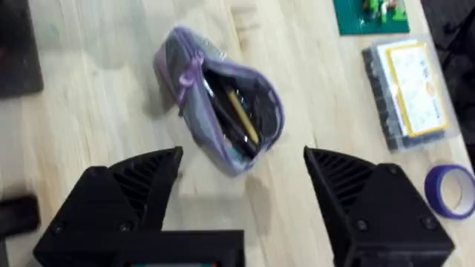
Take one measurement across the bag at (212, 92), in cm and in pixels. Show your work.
True span: about 21.0 cm
Edges: (163, 43), (268, 148)
Span in pixels = sqrt((268 - 163)^2 + (148 - 43)^2) = 148 px
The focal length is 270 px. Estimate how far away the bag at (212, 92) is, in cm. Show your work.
Depth = focal length * true span / span in pixels = 270 * 21.0 / 148 = 38.3 cm
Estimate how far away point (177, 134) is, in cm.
40.6
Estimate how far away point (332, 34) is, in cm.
49.8
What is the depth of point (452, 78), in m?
1.739
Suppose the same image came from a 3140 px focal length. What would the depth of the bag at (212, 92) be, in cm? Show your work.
Depth = focal length * true span / span in pixels = 3140 * 21.0 / 148 = 445.5 cm
